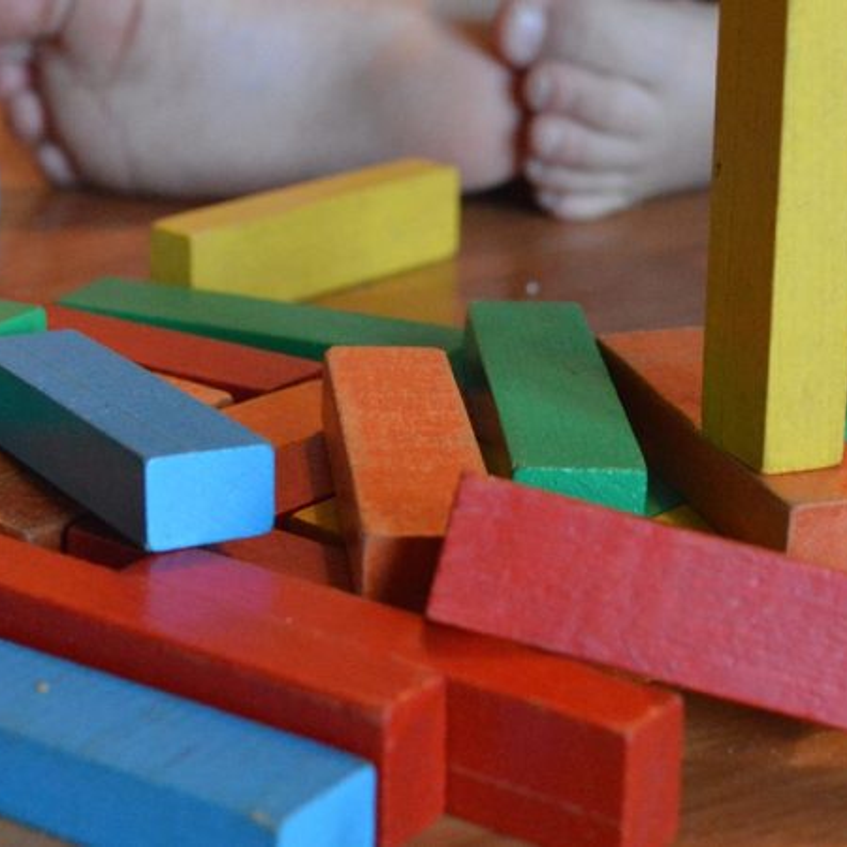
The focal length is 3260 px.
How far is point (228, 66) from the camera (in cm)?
65.2
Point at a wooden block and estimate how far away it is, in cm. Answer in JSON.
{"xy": [746, 623], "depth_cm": 38.4}
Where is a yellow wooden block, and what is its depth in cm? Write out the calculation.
Pixel: (315, 234)
Edges: (149, 264), (458, 207)
Apparent span = sqrt((458 - 149)^2 + (264 - 207)^2) = 314 px
Actual span: about 5.8 cm
Depth = focal length * actual span / apparent span = 3260 * 5.8 / 314 = 60.2 cm
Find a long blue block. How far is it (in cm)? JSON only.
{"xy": [119, 439], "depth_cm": 42.2}
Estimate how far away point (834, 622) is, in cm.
38.2
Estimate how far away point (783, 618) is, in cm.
38.3
